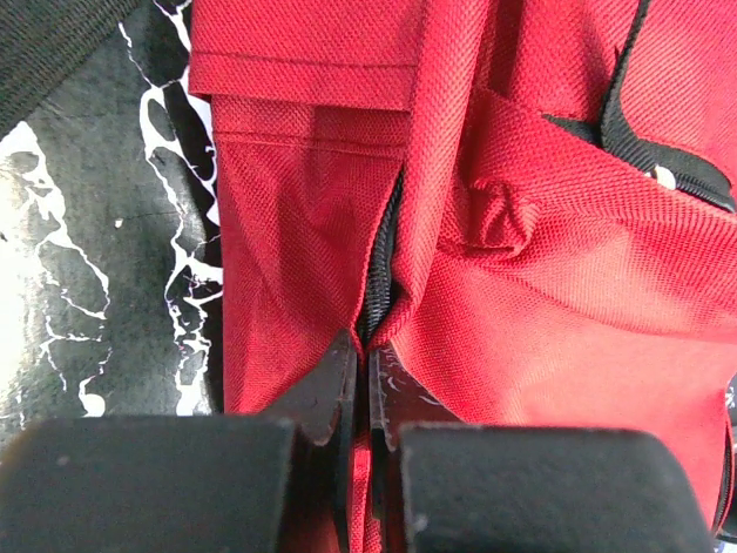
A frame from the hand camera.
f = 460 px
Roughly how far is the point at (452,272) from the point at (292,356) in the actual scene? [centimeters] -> Around 6.0 centimeters.
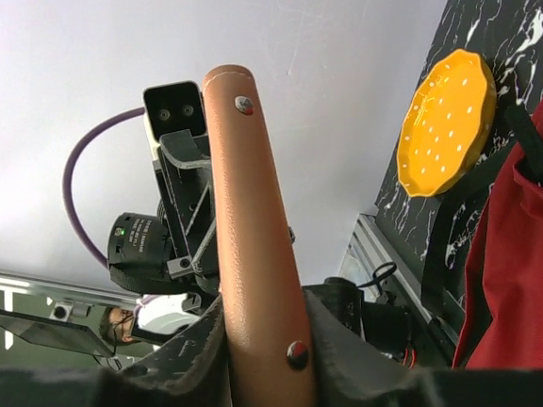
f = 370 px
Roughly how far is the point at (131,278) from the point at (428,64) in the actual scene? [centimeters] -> Around 54.7 centimeters.
